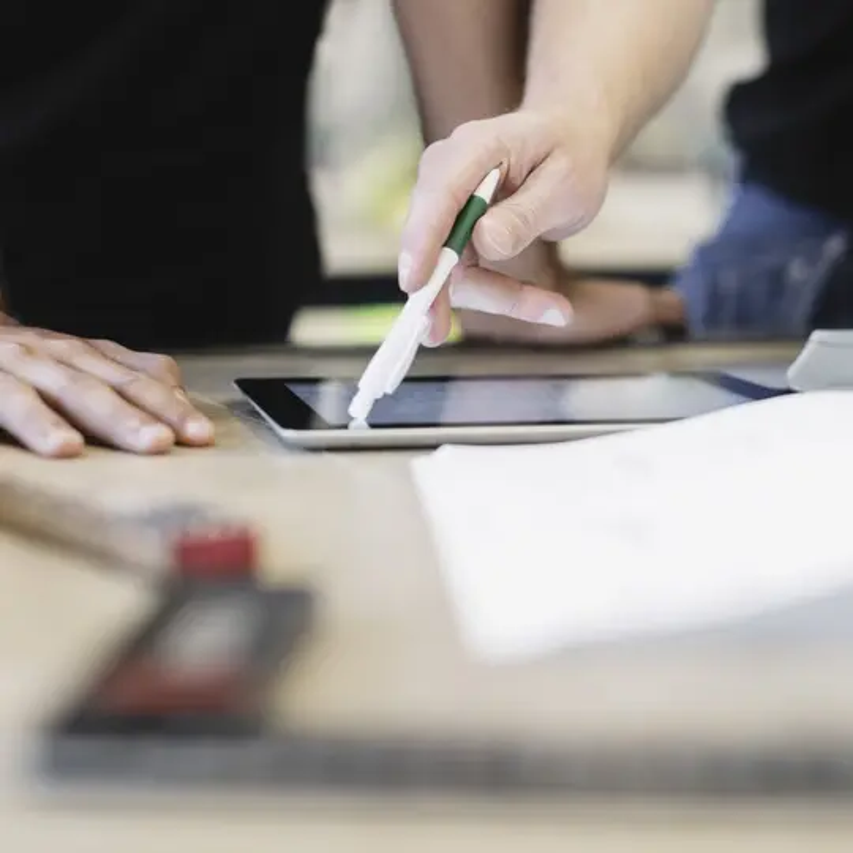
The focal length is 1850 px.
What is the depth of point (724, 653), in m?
0.581
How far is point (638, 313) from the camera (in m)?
1.186
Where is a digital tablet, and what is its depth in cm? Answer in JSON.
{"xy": [492, 406], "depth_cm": 85.1}
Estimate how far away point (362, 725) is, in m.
0.540
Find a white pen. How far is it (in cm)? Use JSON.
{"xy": [419, 308], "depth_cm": 81.2}
